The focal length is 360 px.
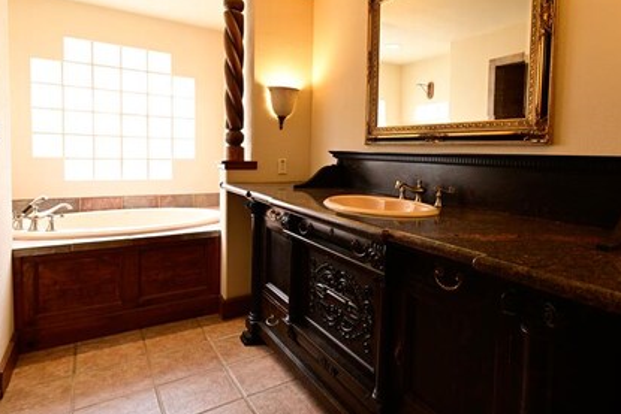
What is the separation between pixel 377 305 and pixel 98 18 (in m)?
3.46

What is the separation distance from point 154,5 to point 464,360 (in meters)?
3.42

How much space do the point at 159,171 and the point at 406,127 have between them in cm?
268

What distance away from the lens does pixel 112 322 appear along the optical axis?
2482 mm

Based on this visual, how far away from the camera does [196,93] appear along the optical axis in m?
3.70

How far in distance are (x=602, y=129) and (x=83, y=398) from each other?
2.42m

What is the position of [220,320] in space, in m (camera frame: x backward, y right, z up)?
(-2.64, -0.57, -0.75)

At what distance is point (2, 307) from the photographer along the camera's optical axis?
78.6 inches

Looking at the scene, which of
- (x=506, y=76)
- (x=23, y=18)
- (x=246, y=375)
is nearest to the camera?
(x=506, y=76)

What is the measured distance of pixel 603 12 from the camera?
3.22ft

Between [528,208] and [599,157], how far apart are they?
1.00 feet

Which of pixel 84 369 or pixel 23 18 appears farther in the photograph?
pixel 23 18

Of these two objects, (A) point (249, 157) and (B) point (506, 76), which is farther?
(A) point (249, 157)

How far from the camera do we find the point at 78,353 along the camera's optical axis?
7.59 ft

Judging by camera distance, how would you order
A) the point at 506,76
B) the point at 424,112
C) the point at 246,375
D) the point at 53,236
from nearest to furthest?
the point at 506,76
the point at 424,112
the point at 246,375
the point at 53,236

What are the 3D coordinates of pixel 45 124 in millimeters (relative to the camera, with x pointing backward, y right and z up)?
(-3249, -2124, 706)

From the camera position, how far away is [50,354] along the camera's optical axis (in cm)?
231

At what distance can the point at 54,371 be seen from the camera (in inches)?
84.5

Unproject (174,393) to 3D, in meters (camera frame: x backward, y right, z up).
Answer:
(-1.90, -0.61, -0.86)

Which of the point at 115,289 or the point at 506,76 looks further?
the point at 115,289

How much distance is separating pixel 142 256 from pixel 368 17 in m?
2.03

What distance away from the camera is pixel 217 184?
154 inches

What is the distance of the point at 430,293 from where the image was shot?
3.46 ft
